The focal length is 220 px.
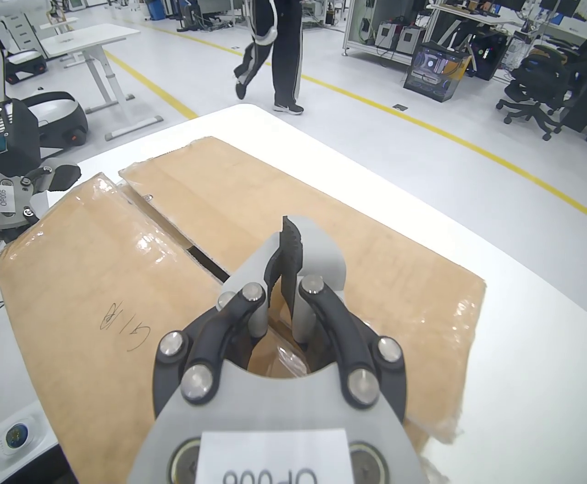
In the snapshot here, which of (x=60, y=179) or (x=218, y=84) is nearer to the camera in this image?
(x=60, y=179)

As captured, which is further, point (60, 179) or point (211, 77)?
point (211, 77)

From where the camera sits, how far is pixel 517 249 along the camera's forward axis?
3.481ft

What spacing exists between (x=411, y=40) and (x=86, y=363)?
3460mm

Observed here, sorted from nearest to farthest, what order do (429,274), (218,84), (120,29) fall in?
(429,274) → (120,29) → (218,84)

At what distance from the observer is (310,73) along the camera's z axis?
7.920 ft

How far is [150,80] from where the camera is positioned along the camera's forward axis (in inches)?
91.52

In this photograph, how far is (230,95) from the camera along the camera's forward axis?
2063mm

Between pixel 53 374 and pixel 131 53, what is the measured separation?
450.6 centimetres

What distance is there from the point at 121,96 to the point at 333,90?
1.851 meters

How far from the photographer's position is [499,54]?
2.272 m

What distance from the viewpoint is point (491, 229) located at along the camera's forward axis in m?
1.137

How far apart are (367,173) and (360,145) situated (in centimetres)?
129.1

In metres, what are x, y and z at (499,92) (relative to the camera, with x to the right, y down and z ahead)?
(2.514, -1.675, 2.243)

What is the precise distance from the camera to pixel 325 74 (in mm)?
2387

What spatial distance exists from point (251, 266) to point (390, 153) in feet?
5.726

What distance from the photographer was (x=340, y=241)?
0.166m

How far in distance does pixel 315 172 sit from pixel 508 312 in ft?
1.338

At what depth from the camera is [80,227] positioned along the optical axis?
17.5cm

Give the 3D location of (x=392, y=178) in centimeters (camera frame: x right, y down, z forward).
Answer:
(69.8, -37.5, 137.9)

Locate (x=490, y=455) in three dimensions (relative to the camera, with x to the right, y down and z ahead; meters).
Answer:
(0.227, 0.237, 0.200)

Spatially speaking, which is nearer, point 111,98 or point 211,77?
point 111,98

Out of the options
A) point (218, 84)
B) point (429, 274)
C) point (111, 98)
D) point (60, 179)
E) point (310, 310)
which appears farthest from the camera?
point (218, 84)
